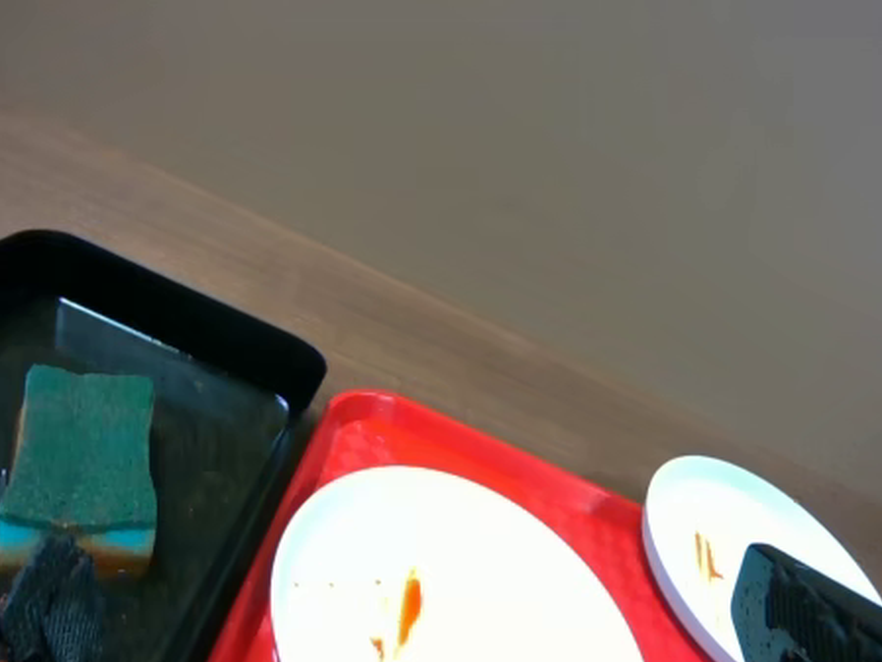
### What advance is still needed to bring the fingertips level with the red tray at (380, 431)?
0.27 m

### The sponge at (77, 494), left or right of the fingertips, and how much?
Left 0.13 m

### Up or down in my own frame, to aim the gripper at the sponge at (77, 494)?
Down

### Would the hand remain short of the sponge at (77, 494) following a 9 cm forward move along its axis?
Yes

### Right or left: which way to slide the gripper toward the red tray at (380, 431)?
Left

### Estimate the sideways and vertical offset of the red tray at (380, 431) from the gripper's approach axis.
Left 0.02 m; down 0.15 m

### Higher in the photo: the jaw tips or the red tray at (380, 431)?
The red tray at (380, 431)

